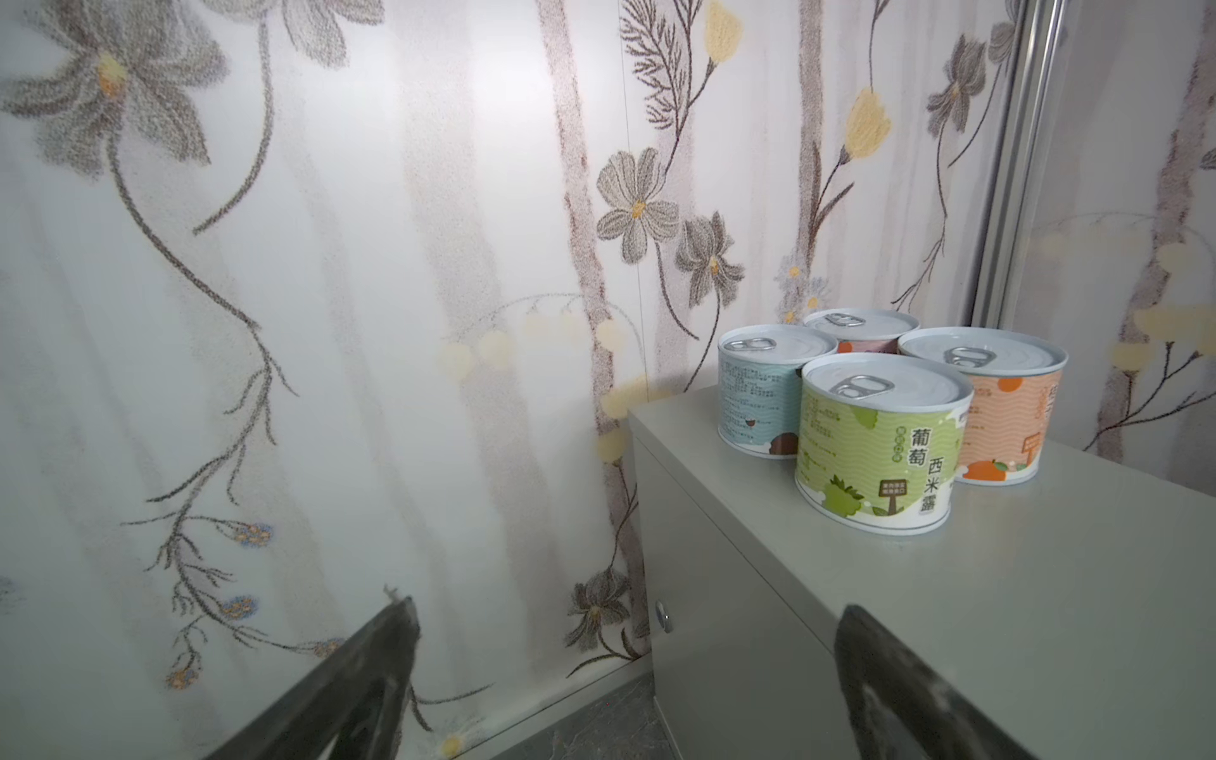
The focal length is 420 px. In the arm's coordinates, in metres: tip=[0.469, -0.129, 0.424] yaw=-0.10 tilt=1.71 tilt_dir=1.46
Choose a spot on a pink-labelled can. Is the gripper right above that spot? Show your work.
Pink-labelled can: at (867, 330)
Going straight down, the gripper lands: below the picture
Offset right in the picture ≈ 0.170 m
Offset up in the picture ≈ 0.207 m
Picture right, in the arm's axes = (cos(yaw), sin(yaw)) = (cos(-0.10), sin(-0.10)) = (0.995, -0.100)
Picture up, in the arm's axes = (-sin(yaw), cos(yaw)) = (0.100, 0.995)
Move = offset right × picture right + offset up × picture up = 0.170 × (0.995, -0.100) + 0.207 × (0.100, 0.995) = (0.190, 0.189) m
New position = tip + move = (0.469, -0.129) + (0.190, 0.189) = (0.659, 0.060) m
Length of the move = √(0.190² + 0.189²) = 0.268 m
Lined up (within 0.02 m)? 0.268 ≥ 0.02, so no
